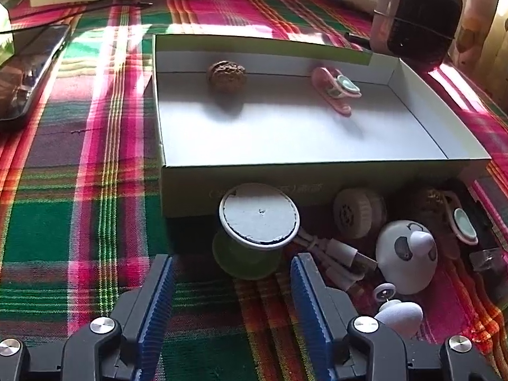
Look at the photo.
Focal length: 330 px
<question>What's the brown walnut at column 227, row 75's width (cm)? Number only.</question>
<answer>2.8</answer>
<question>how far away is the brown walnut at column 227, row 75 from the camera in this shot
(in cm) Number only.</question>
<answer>22.4</answer>
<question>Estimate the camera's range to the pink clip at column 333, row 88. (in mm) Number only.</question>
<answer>258</answer>
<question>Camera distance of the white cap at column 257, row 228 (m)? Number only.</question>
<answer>0.127</answer>
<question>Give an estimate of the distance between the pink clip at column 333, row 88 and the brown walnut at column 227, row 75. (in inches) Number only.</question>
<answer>3.7</answer>
